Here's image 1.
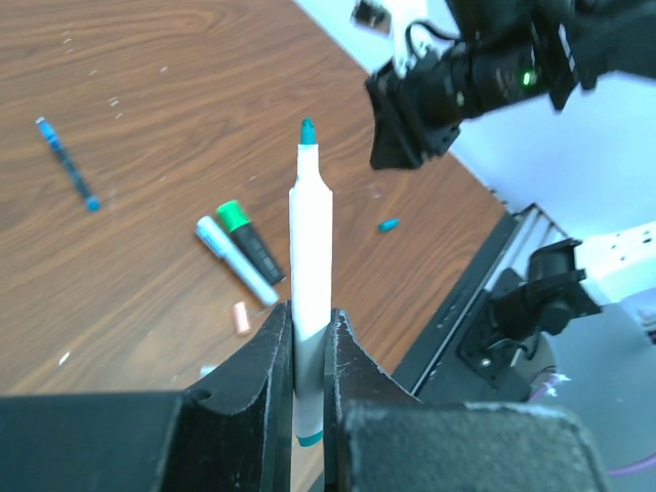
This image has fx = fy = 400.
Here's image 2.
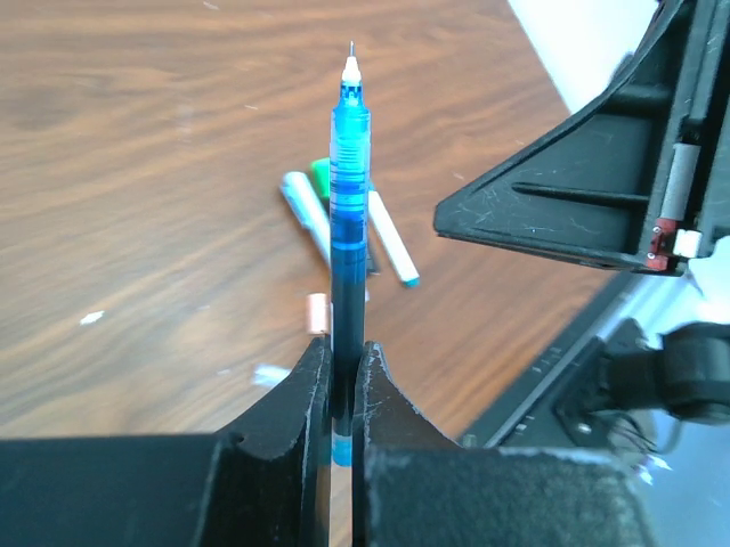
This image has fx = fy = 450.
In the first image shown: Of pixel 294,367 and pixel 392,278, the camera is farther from pixel 392,278.
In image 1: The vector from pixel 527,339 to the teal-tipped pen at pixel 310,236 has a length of 0.513 m.
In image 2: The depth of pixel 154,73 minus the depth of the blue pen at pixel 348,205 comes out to 0.234 m.
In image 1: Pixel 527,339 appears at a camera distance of 0.533 m.
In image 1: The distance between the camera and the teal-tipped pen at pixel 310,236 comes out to 0.112 m.
